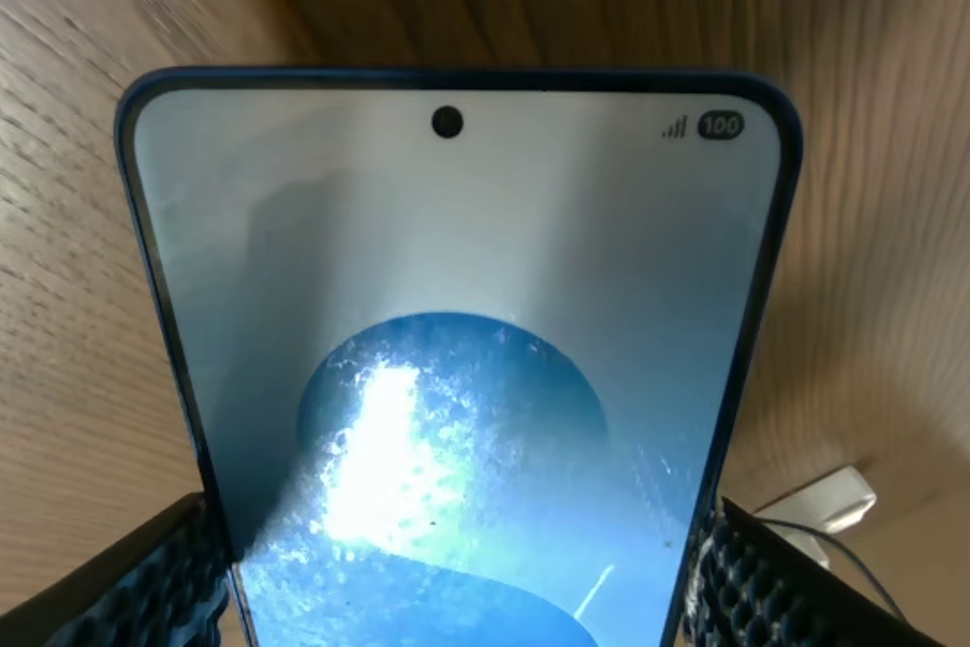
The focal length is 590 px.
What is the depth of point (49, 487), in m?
0.155
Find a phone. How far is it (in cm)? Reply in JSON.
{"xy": [460, 250], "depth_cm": 6.9}
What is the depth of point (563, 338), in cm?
7.4
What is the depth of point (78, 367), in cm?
12.7
